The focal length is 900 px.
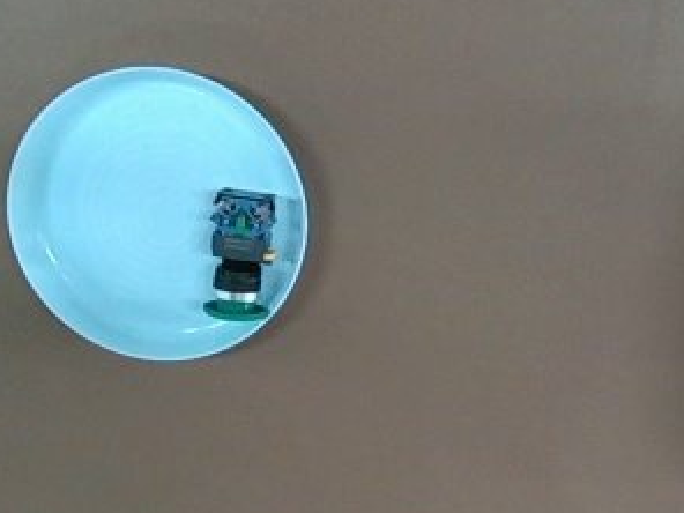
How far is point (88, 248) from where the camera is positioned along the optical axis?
59.3 centimetres

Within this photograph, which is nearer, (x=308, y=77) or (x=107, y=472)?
(x=308, y=77)

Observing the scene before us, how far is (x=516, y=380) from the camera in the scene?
588 mm

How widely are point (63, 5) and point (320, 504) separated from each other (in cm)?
36.3

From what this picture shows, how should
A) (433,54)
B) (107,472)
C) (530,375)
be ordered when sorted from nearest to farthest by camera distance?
(433,54)
(530,375)
(107,472)

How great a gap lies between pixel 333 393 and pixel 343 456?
0.04 m

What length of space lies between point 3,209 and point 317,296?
8.18 inches

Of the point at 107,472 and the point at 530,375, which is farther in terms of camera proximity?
the point at 107,472

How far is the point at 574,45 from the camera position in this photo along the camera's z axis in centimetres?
53.5

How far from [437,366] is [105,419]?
0.746 feet

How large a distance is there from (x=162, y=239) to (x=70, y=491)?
0.637 ft

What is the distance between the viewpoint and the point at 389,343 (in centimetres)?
59.1

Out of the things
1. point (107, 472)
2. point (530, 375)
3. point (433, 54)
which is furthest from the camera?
point (107, 472)

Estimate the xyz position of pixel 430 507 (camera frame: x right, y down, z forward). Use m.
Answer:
(0.062, 0.173, 0.616)

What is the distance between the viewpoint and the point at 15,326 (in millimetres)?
615

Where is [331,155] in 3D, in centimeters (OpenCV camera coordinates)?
(-0.5, -6.3, 56.7)

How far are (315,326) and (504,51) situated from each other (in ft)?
0.70

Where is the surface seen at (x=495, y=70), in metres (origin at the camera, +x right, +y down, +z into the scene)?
(0.095, -0.114, 0.544)

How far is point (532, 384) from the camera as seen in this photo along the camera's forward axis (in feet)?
1.93

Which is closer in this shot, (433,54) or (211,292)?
(433,54)

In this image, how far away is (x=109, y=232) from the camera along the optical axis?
1.936 feet

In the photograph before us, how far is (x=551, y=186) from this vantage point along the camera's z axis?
0.56 m

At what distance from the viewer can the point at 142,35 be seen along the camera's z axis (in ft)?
1.84
